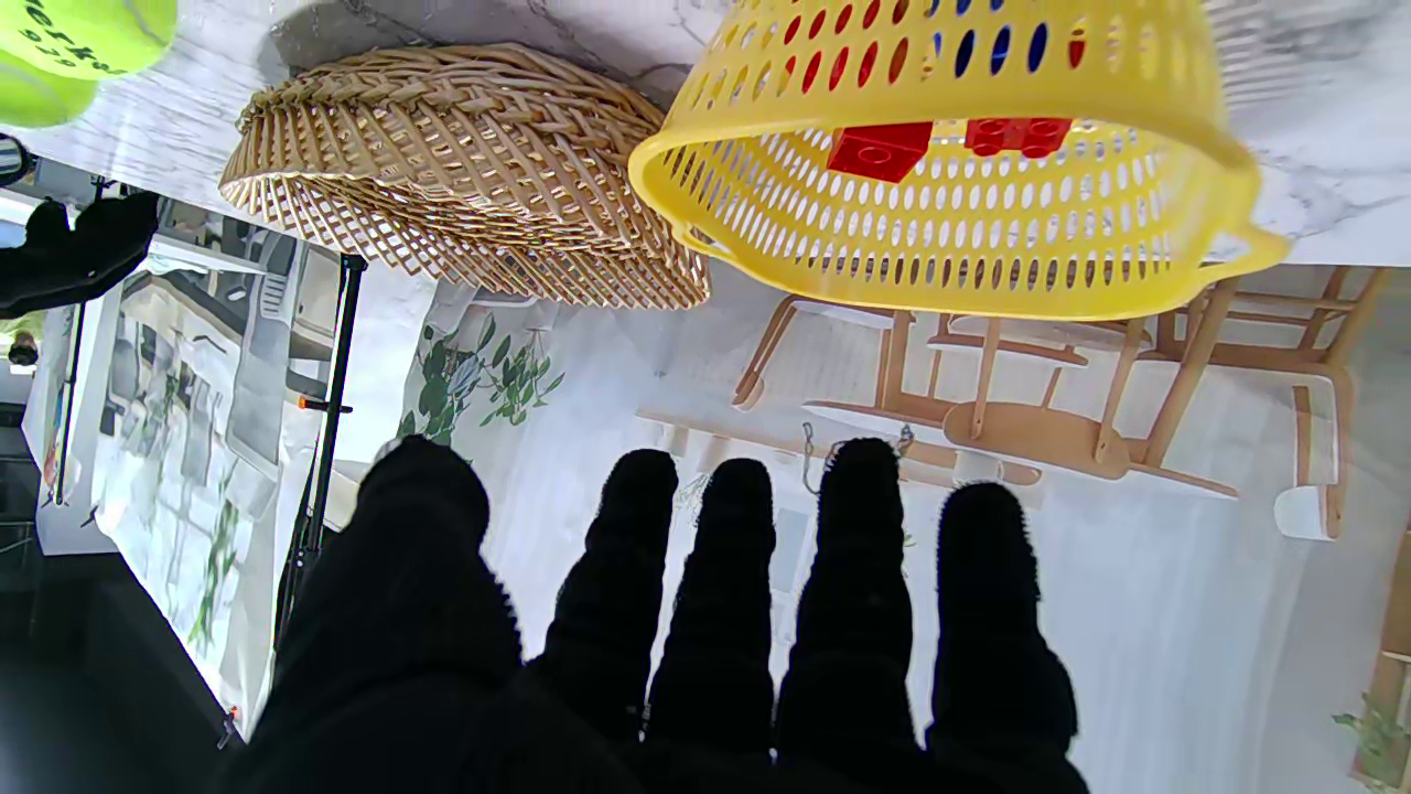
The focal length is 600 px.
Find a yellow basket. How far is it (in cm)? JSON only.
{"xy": [948, 188], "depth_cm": 25.5}
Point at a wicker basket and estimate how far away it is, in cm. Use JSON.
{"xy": [463, 165], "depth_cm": 23.4}
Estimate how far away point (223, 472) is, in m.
1.821
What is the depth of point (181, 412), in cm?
208.3
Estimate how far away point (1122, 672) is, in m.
0.585
